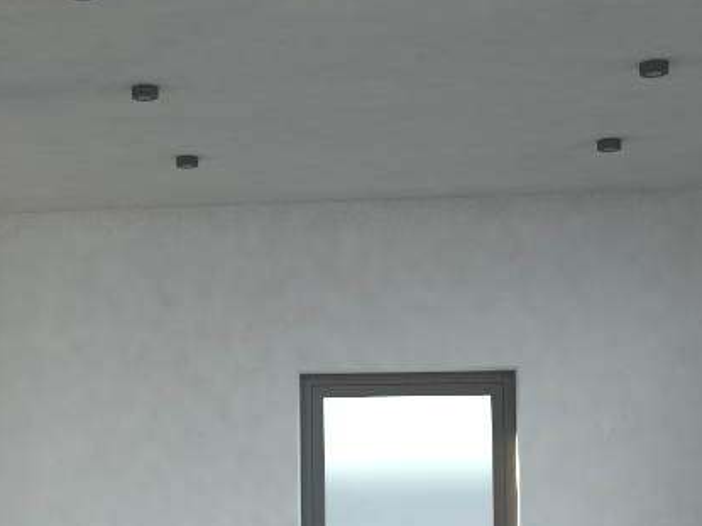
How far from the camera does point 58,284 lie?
6.33m

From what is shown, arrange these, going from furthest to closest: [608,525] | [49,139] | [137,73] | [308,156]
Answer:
[608,525]
[308,156]
[49,139]
[137,73]

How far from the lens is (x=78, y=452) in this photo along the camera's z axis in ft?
20.4

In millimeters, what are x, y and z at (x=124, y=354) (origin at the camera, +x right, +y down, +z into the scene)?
(-953, 381, 6276)

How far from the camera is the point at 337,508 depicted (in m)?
6.36

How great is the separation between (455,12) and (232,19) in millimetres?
574

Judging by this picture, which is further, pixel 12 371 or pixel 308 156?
pixel 12 371

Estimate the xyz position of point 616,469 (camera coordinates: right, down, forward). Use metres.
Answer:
(1.06, 0.83, 6.14)

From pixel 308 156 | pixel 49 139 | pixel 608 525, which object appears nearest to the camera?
pixel 49 139

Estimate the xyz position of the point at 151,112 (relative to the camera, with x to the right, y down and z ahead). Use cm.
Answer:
(-64, -48, 485)

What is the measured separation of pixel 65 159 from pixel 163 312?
106 centimetres

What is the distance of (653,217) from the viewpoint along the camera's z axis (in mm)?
6297

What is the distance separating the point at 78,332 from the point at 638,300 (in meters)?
2.30

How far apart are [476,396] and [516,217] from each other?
766mm

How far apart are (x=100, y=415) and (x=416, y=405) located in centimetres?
134

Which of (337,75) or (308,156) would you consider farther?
(308,156)

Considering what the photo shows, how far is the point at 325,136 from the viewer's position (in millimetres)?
5239

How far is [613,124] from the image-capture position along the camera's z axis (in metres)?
5.22

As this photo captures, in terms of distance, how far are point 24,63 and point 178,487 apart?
243 cm

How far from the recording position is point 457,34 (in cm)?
419

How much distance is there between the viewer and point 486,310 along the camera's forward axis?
20.5ft

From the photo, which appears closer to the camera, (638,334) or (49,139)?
(49,139)

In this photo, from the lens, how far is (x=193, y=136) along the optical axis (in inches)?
204
